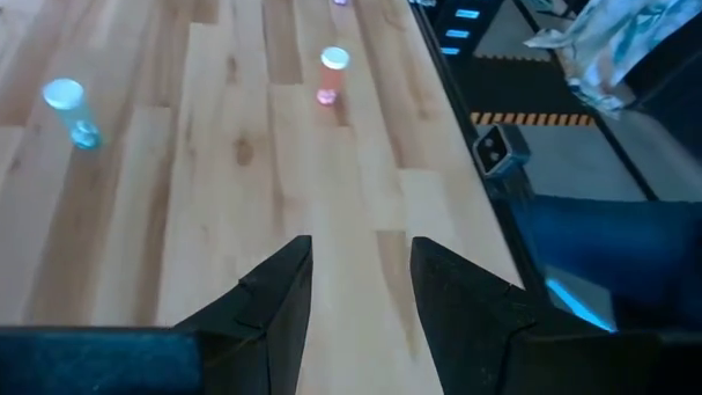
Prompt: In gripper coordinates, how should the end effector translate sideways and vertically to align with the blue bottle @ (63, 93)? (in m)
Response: It's 0.227 m left and 0.027 m up in the gripper's frame.

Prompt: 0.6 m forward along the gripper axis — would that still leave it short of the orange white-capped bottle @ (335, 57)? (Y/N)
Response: N

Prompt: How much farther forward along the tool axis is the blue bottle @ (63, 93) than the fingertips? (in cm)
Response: Close to 20.6 cm.

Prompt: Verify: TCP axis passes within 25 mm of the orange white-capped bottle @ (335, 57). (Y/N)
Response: N

